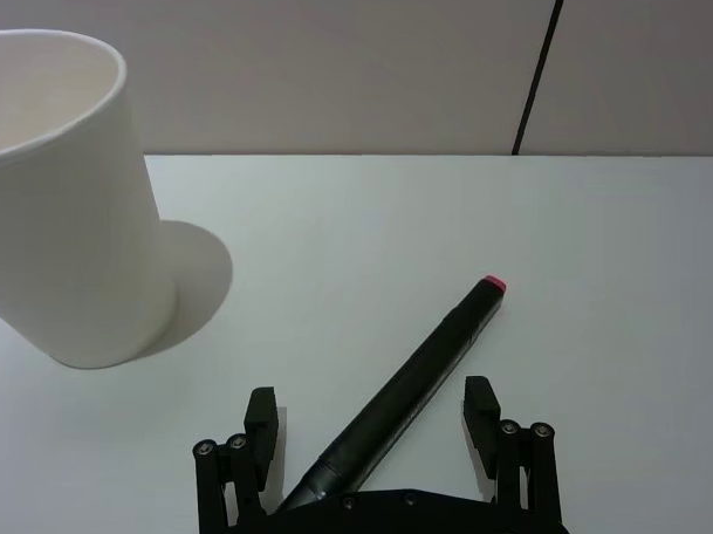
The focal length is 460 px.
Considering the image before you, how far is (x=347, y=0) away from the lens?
0.246m

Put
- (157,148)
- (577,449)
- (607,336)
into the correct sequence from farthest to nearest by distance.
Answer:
(157,148), (607,336), (577,449)

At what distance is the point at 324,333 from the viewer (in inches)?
8.88

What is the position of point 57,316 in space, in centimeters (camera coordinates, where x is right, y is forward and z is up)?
(-11.5, 17.6, -1.9)

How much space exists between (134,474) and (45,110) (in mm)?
149

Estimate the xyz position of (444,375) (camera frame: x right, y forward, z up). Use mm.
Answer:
(38, 198, -47)

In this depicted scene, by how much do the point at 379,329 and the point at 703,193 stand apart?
24.1cm

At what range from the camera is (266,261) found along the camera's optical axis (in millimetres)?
254

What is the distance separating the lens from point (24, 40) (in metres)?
0.167

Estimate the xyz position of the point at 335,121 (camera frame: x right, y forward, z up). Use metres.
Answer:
(-0.014, 0.301, 0.095)

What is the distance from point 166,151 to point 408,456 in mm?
252

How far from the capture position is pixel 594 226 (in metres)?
0.277

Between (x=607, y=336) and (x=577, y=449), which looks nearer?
(x=577, y=449)

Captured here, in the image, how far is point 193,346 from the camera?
0.721 feet

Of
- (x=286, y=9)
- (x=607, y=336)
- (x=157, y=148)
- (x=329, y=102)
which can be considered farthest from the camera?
(x=157, y=148)

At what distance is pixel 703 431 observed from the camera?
0.195 m

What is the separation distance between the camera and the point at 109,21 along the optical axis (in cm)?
25.2

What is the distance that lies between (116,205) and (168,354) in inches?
3.33

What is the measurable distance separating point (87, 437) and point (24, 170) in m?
0.119

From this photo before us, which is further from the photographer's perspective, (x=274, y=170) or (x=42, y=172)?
(x=274, y=170)

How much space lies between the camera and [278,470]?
0.183 m

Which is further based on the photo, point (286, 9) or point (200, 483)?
point (286, 9)

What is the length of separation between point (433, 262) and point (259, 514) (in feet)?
0.536
